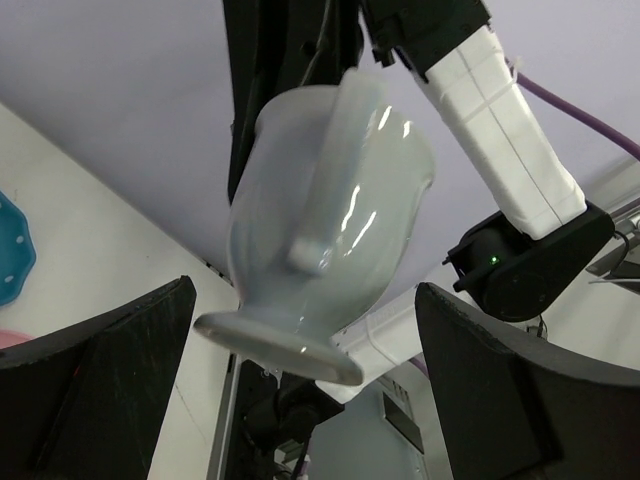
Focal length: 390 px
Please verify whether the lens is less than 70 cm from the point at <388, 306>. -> Yep.
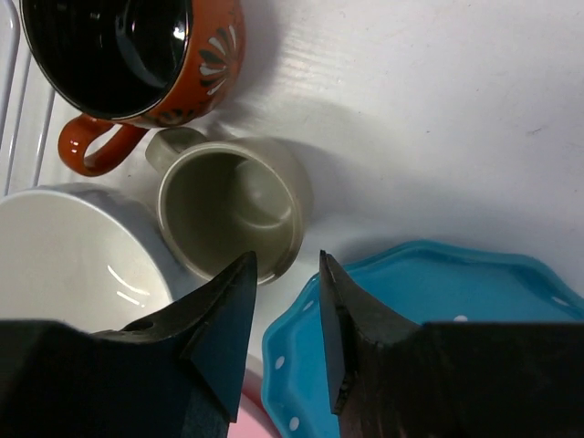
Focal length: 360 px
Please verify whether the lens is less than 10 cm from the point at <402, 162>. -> Nope.
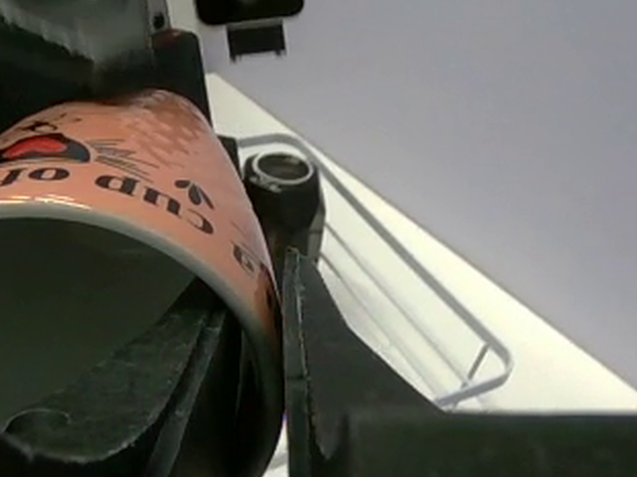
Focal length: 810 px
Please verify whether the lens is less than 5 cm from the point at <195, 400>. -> Nope.
